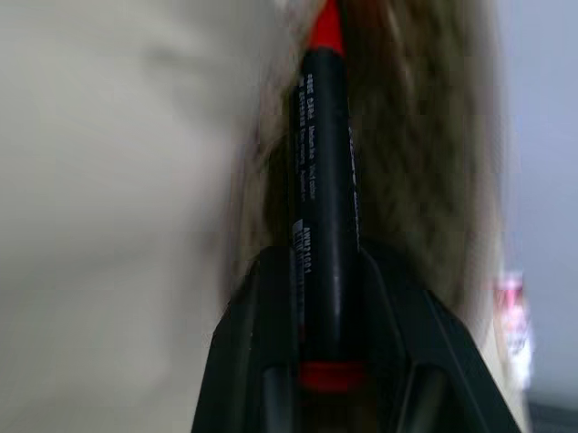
red marker pixel: (323, 180)
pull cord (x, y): Pull cord not visible.
dist the point at (222, 364) to the point at (411, 298): 37 millimeters.
